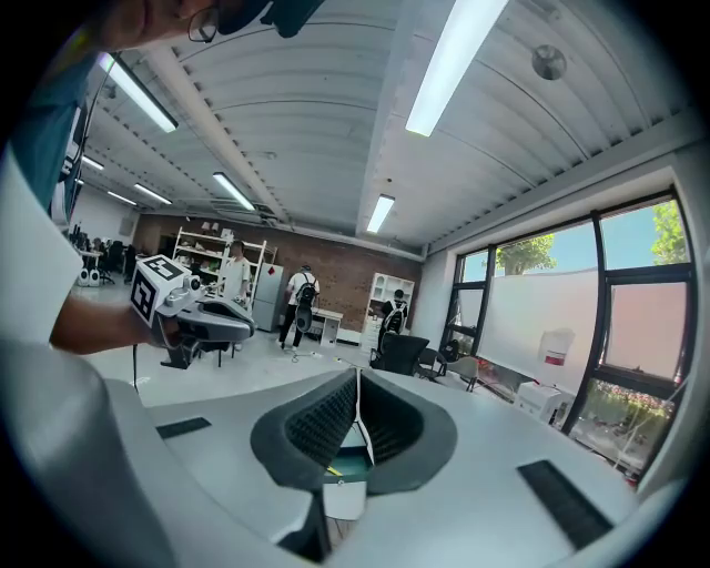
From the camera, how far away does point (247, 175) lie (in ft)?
8.561

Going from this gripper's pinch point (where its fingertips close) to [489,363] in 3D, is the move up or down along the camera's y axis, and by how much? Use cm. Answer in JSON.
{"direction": "down", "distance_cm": 131.4}

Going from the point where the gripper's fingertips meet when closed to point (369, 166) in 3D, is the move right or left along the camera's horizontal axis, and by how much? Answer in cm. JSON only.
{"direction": "right", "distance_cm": 19.2}

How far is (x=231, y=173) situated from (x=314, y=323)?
428.4 cm

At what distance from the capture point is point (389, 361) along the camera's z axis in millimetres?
2058

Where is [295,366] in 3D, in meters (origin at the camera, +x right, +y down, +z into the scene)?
(-1.085, 1.459, 2.758)

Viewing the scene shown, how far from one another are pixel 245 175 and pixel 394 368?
14.027 ft

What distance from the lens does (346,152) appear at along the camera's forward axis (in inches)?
77.90

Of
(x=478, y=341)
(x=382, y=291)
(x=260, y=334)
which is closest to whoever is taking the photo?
(x=478, y=341)

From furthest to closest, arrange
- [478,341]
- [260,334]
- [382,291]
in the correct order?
[382,291] → [260,334] → [478,341]

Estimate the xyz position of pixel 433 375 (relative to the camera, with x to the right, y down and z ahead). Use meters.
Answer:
(1.297, 1.497, 2.454)

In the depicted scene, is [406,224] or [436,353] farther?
[406,224]

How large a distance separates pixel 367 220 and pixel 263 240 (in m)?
3.262

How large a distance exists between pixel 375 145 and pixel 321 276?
382.2 centimetres

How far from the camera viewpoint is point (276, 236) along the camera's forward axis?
15.662 feet

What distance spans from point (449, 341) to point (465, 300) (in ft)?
3.420

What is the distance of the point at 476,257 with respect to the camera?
10.782 feet

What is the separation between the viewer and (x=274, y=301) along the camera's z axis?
4074mm

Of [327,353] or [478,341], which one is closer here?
[478,341]

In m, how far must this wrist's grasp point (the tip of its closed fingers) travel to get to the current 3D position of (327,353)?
4.035

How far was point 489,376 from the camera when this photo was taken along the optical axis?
2237 millimetres

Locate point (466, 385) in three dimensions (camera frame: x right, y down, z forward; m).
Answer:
(1.749, 1.571, 2.120)

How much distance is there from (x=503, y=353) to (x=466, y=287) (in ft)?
5.473

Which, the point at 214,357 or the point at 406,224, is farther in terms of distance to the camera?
the point at 406,224

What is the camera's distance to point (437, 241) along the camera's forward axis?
4259 mm

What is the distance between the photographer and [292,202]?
3.802 metres

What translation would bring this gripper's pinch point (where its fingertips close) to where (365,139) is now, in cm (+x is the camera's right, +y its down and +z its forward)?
(13.1, -189.7, 158.7)
